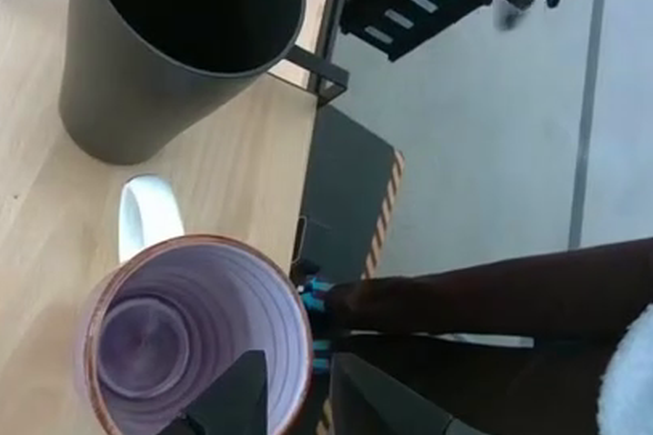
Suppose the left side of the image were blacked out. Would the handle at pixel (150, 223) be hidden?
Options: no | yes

yes

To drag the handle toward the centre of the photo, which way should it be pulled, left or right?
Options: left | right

right

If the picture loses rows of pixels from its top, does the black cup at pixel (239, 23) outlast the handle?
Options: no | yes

no

